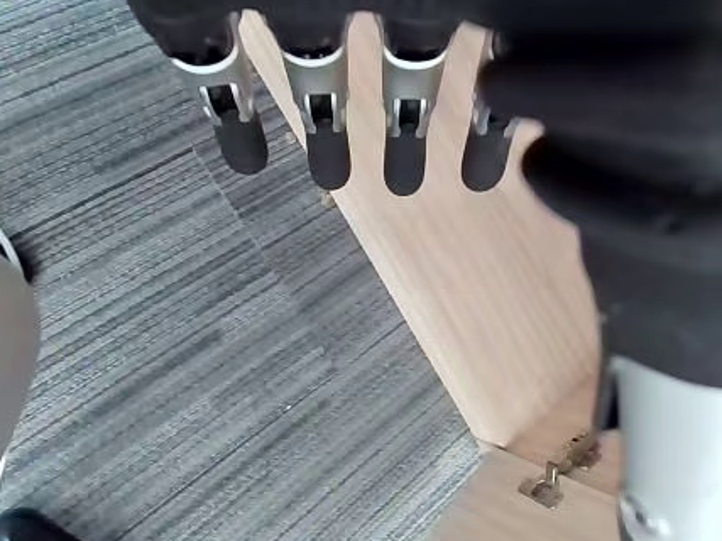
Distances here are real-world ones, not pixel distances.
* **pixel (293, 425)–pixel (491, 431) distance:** 25.8 cm.
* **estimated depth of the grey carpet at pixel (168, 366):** 58.4 cm.
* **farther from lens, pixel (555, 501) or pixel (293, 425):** Pixel (293, 425).
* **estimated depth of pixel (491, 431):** 66.7 cm.
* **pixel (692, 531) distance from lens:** 5.9 cm.
